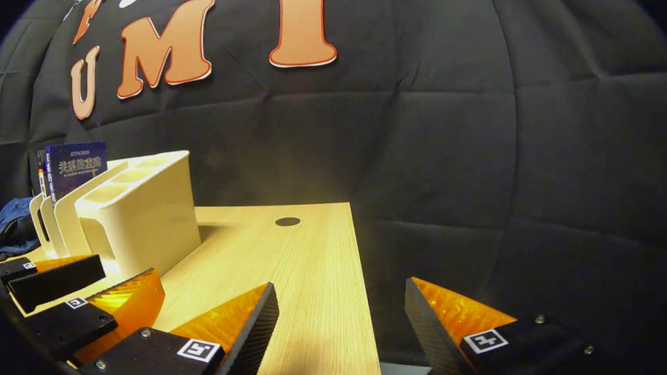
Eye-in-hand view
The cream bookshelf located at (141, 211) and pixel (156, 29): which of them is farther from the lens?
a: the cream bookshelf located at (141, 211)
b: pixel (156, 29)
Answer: b: pixel (156, 29)
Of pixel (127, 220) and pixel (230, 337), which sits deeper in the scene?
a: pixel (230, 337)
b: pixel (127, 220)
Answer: b: pixel (127, 220)
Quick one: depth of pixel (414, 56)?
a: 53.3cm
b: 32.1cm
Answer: a: 53.3cm
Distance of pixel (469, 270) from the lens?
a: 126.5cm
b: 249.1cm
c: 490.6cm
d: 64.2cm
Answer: d: 64.2cm
